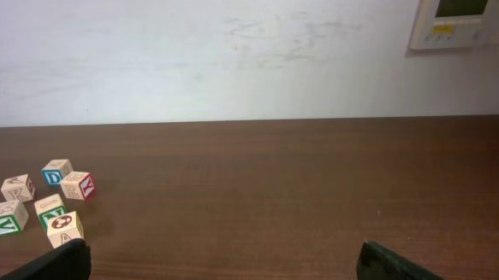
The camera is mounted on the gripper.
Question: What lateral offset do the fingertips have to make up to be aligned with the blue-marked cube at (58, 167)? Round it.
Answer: left by 26 centimeters

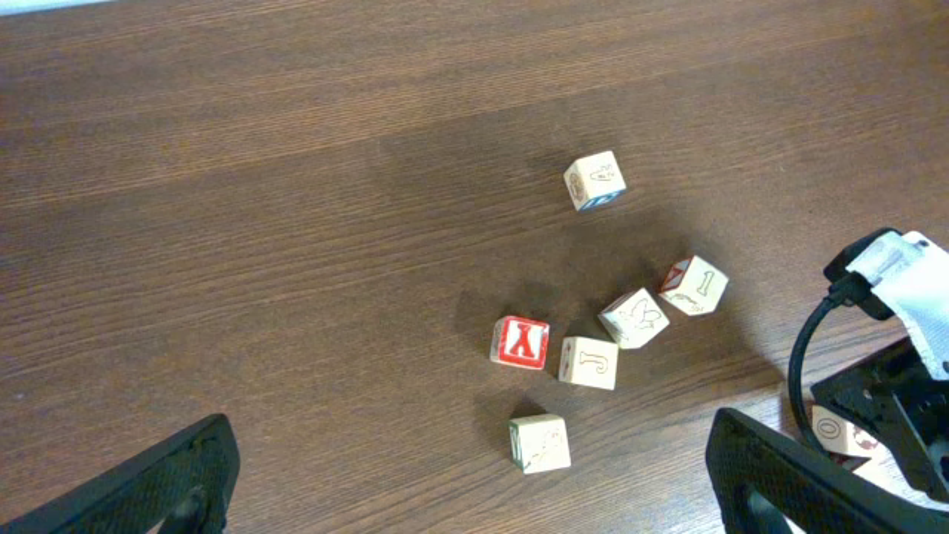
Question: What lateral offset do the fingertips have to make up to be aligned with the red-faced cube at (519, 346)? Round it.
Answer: right by 3 centimeters

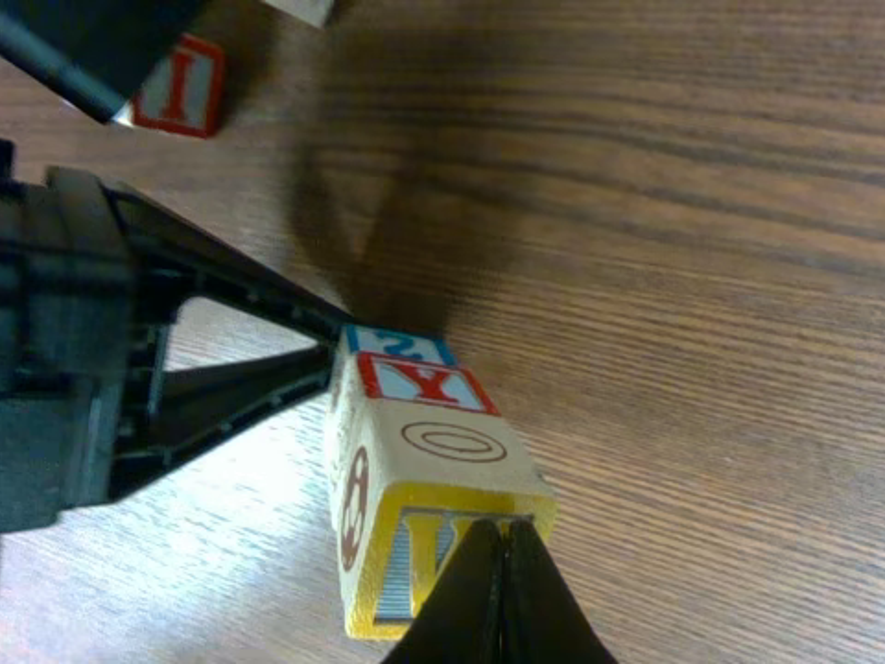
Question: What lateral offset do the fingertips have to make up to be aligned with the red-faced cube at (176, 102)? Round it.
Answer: left by 10 centimeters

